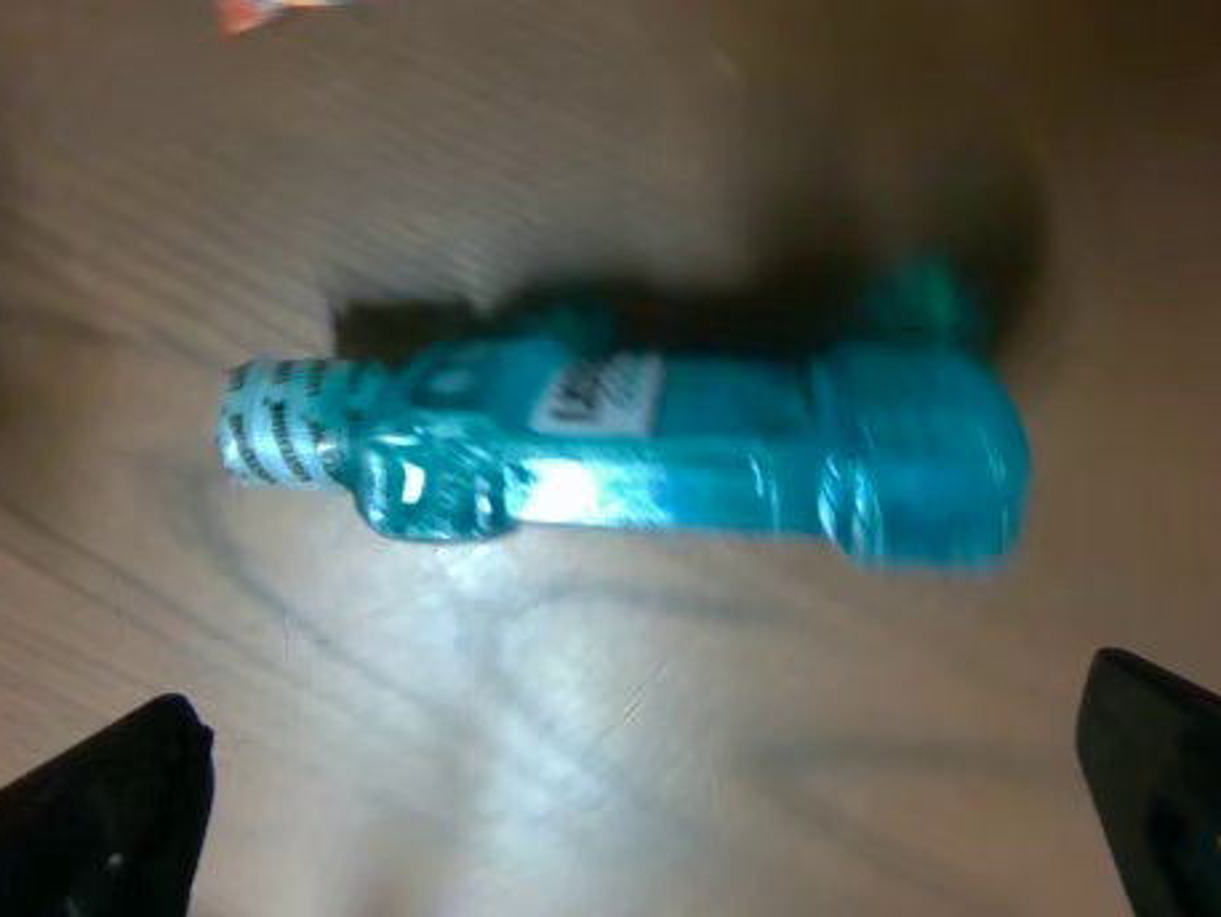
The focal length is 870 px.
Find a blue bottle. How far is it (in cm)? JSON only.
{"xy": [851, 446], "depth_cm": 16.4}
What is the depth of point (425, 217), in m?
0.230
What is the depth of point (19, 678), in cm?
28.6
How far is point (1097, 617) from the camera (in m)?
0.231
